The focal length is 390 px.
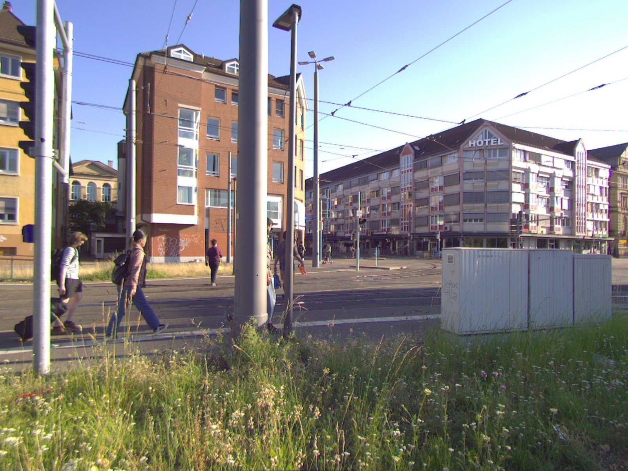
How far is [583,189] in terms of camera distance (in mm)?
69280

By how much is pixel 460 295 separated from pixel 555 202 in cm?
6981

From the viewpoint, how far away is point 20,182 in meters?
26.8

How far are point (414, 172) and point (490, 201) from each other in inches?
565

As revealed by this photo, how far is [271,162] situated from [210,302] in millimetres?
33335

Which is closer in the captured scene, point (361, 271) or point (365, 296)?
point (365, 296)

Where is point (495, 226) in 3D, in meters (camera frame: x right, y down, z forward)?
(26.55, -1.31, 57.68)

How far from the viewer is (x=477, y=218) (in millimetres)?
66448

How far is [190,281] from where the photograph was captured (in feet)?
45.6

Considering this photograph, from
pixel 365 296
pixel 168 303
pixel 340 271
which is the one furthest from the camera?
pixel 340 271

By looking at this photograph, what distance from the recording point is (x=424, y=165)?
65524 mm

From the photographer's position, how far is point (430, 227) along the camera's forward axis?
64.1 metres

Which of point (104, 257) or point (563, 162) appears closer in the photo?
point (104, 257)

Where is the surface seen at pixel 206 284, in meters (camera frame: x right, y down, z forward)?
(-3.64, 1.59, 12.88)

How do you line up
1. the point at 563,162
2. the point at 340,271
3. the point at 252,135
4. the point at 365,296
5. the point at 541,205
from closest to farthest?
1. the point at 252,135
2. the point at 365,296
3. the point at 340,271
4. the point at 541,205
5. the point at 563,162

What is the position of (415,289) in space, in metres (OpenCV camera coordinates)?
(3.17, 1.65, 12.28)

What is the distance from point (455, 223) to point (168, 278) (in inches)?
2084

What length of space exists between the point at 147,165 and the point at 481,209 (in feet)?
153

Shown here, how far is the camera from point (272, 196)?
3853 cm

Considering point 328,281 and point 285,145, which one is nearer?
point 285,145

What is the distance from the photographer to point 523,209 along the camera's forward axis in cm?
5967

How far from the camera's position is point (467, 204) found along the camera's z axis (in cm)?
5859

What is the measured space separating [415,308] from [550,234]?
64.2 meters
